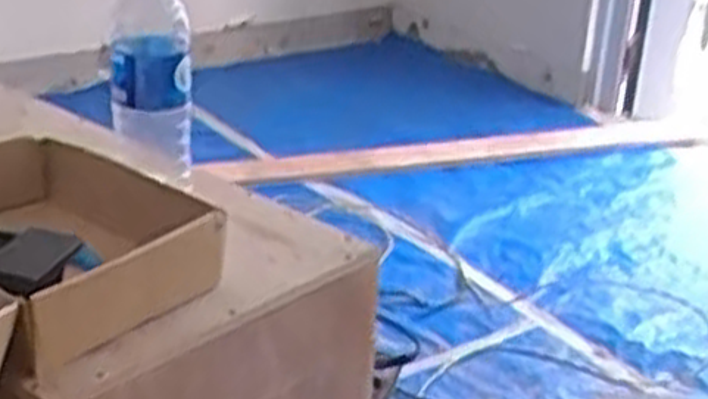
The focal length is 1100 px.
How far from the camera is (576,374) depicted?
1.591 m

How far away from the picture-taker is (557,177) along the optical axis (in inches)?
88.18

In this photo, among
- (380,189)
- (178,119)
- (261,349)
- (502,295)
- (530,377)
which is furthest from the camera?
(380,189)

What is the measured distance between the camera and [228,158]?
7.455 feet

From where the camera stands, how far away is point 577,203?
216.8 cm

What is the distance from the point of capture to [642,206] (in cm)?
216.2

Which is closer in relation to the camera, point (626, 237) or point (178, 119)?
point (178, 119)

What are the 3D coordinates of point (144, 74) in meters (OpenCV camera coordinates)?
(-0.198, -0.119, 1.034)

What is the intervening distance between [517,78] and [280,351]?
192.6 centimetres

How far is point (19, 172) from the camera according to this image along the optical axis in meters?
1.078

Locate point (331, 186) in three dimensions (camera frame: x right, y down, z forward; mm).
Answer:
(-44, -26, 2178)

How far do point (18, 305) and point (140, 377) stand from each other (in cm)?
13.1

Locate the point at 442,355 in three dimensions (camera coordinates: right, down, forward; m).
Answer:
(0.129, 0.228, 1.609)

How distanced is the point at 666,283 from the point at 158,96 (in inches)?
44.31

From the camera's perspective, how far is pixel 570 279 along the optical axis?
180.5cm

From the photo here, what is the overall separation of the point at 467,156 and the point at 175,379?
1425mm

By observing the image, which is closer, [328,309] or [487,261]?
[328,309]

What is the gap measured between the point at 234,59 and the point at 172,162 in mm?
1806

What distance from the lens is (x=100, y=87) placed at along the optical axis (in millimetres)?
2544

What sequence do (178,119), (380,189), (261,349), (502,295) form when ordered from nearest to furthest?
1. (261,349)
2. (178,119)
3. (502,295)
4. (380,189)

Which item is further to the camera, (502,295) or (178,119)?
(502,295)

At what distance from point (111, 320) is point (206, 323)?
8.6 cm

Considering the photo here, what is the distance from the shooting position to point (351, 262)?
1033 millimetres
